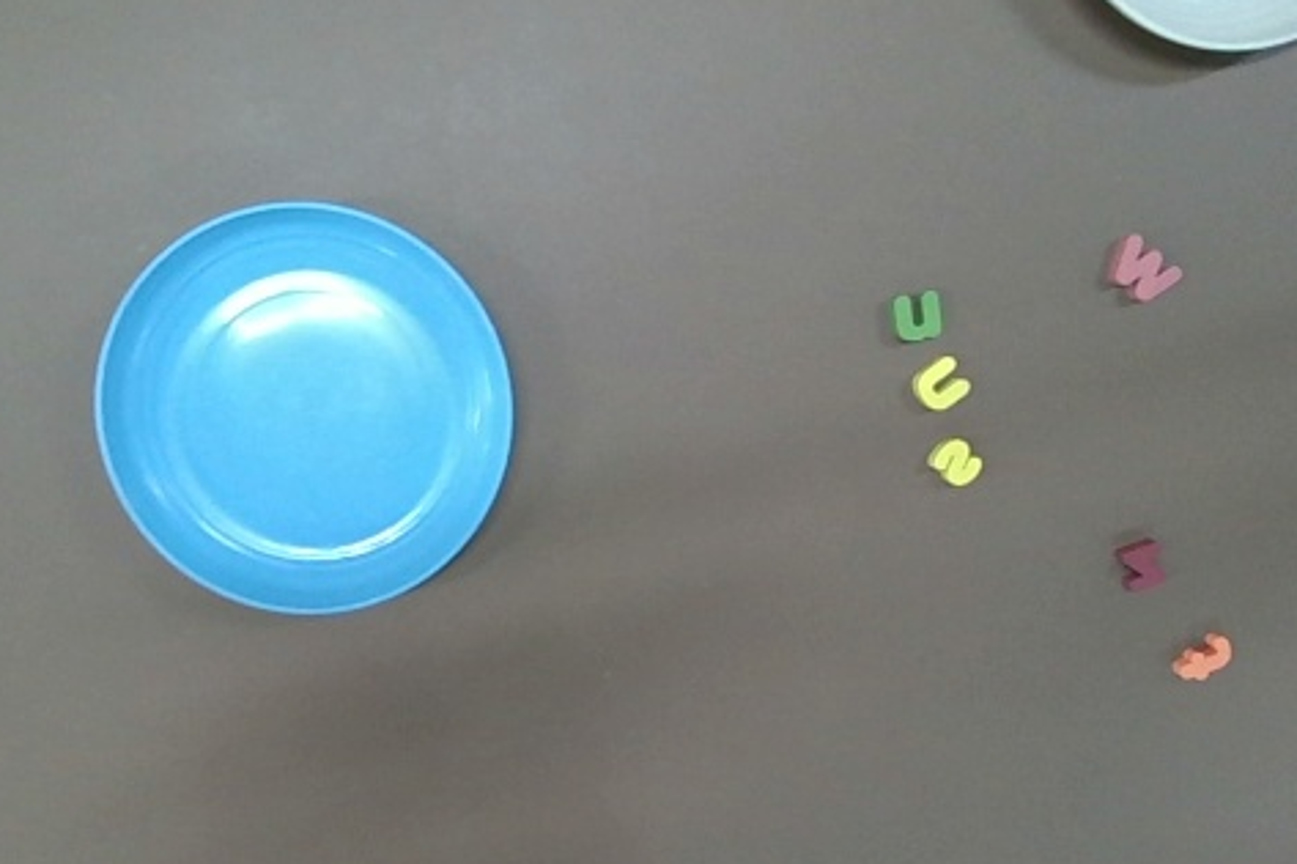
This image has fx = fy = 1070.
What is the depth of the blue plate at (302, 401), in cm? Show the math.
Physical size ≈ 19.6 cm
Edge pixels: (97, 408), (511, 408)
Size in the image = 511 - 97 = 414 px
Depth = focal length × physical size / size in the image = 1070 × 19.6 / 414 = 50.7 cm
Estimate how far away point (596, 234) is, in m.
0.52
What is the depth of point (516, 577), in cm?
55.2
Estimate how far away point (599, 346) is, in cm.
53.4
